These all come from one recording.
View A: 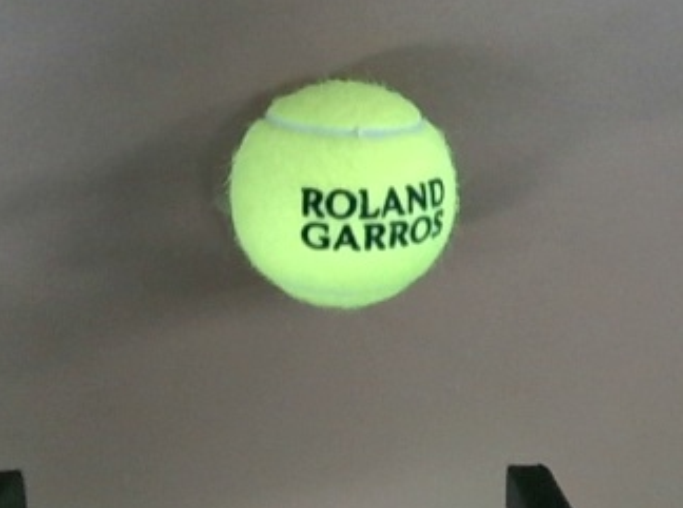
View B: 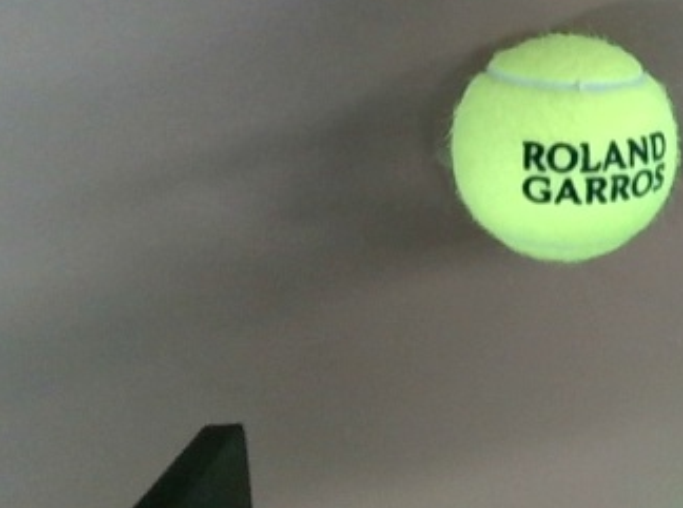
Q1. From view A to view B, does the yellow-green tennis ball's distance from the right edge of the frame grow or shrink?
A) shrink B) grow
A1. A) shrink

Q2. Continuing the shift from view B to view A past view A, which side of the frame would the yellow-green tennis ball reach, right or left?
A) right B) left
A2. B) left

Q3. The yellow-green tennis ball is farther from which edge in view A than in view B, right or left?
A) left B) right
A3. B) right

